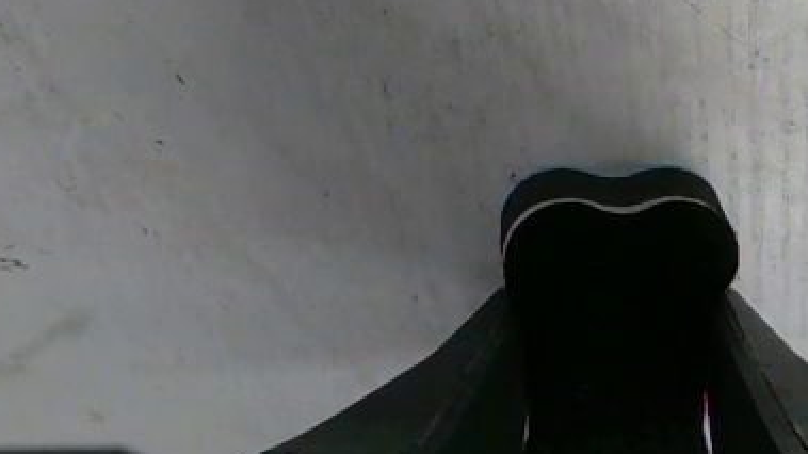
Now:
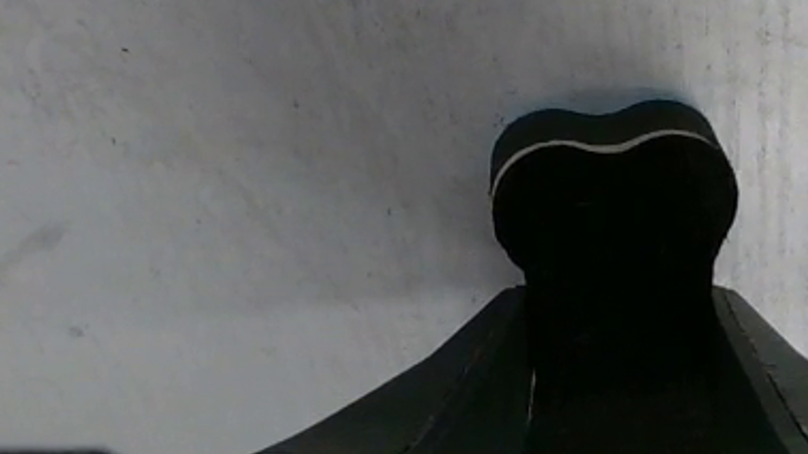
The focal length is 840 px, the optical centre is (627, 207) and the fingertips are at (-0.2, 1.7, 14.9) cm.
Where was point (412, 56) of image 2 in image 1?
[443, 147]
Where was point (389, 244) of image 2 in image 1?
[415, 329]
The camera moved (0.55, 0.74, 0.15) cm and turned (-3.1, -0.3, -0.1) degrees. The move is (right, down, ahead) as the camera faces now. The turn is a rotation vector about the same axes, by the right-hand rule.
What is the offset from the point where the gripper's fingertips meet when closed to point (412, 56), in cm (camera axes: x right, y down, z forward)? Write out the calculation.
In image 1: (443, 147)
Lens distortion: small
With the camera's turn undone = (443, 147) rotated by (3.1, 0.3, 0.1) degrees = (447, 101)
Disparity in y = 101 - 56 = 45 px
Pixels from centre = 101 - 207 = -106 px
Depth = (focal length * move down - pixels from centre * move ahead) / disparity = (840 * 0.74 - (-106) * 0.15) / 45 = (621.6 - (-15.9)) / 45 = 637.5 / 45 = 14.2 cm
Right of the camera = (x - centre x) * depth / focal length = (412 - 627) * 14.2 / 840 = -3.6 cm
Down from the camera = (y - centre y) * depth / focal length = (56 - 207) * 14.2 / 840 = -2.6 cm
From the fingertips = (right, down, depth) - fingertips = (-3.6, -2.6, 14.2) - (-0.2, 1.7, 14.9) = (-3.4, -4.3, -0.7) cm
Is that point where the fingertips would close? no
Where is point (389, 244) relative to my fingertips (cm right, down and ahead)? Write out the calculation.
In image 1: (415, 329)
Lens distortion: small
With the camera's turn undone = (415, 329) rotated by (3.1, 0.3, 0.1) degrees = (421, 282)
Disparity in y = 282 - 244 = 38 px
Pixels from centre = 282 - 207 = 75 px
Depth = (focal length * move down - pixels from centre * move ahead) / disparity = (840 * 0.74 - 75 * 0.15) / 38 = (621.6 - 11.25) / 38 = 610.35 / 38 = 16.1 cm
Right of the camera = (x - centre x) * depth / focal length = (389 - 627) * 16.1 / 840 = -4.6 cm
Down from the camera = (y - centre y) * depth / focal length = (244 - 207) * 16.1 / 840 = 0.7 cm
From the fingertips = (right, down, depth) - fingertips = (-4.6, 0.7, 16.1) - (-0.2, 1.7, 14.9) = (-4.4, -1.0, 1.2) cm
Is that point where the fingertips would close? no
